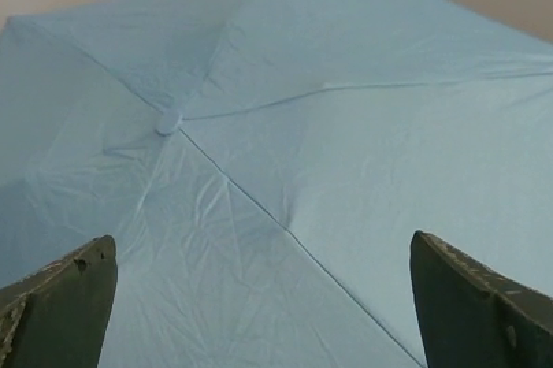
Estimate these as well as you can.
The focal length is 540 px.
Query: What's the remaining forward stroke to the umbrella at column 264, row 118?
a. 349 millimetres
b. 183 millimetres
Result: b
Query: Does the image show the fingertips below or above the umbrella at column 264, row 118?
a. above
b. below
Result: b
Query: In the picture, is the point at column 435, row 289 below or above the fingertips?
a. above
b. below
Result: b
